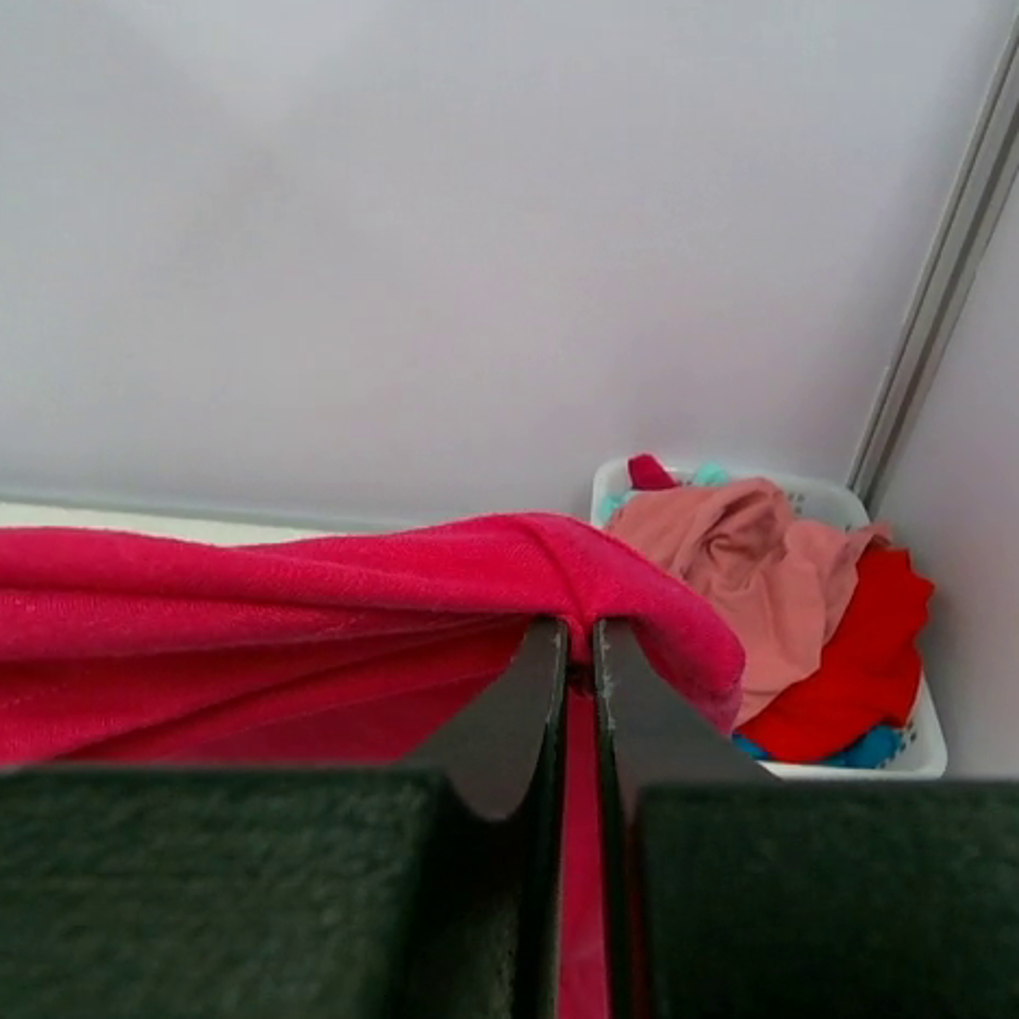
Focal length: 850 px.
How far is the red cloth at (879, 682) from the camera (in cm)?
61.5
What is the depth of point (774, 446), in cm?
83.2
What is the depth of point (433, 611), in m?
0.141
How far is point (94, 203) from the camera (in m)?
0.690
